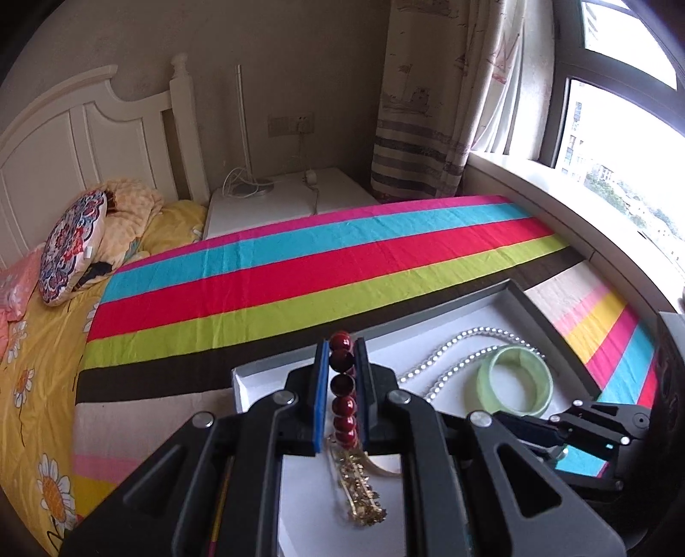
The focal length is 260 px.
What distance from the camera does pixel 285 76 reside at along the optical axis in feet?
2.35

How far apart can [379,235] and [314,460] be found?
0.976 ft

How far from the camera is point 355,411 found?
115mm

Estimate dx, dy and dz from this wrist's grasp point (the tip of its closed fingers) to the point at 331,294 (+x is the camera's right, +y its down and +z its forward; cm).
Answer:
(-1.1, -2.2, 15.3)

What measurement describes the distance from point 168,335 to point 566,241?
68.0 centimetres

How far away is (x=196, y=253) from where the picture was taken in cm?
34.1

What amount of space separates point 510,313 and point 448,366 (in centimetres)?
11.3

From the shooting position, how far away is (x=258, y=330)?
0.25 meters

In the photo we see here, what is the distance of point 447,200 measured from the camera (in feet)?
1.55

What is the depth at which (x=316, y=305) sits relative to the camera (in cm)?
27.1

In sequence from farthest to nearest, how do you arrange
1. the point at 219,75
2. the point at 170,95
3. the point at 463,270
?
1. the point at 219,75
2. the point at 170,95
3. the point at 463,270

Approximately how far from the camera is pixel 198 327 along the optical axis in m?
0.25

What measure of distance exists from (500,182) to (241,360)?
0.66 meters

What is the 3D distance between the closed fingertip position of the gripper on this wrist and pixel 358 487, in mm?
102

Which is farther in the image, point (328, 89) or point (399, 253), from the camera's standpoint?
point (328, 89)

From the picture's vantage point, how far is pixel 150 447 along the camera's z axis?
14.6cm

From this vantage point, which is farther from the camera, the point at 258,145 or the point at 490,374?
the point at 258,145

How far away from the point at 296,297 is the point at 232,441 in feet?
0.71

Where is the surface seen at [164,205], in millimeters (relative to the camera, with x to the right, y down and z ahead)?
(-655, -283, 789)

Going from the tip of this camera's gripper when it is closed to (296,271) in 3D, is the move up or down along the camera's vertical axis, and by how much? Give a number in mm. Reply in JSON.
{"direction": "up", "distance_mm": 47}

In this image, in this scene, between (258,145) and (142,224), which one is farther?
(258,145)

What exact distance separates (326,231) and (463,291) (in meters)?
0.21

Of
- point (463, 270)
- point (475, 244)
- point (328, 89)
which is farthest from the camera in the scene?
point (328, 89)

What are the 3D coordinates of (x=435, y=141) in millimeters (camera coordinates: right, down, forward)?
(283, -427, 681)

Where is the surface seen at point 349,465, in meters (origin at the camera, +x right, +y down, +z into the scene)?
(0.006, 0.125, 0.150)

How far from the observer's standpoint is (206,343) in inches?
9.12

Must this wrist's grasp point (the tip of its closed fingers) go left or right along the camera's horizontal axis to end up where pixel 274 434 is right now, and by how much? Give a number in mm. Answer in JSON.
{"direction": "left", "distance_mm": 18}
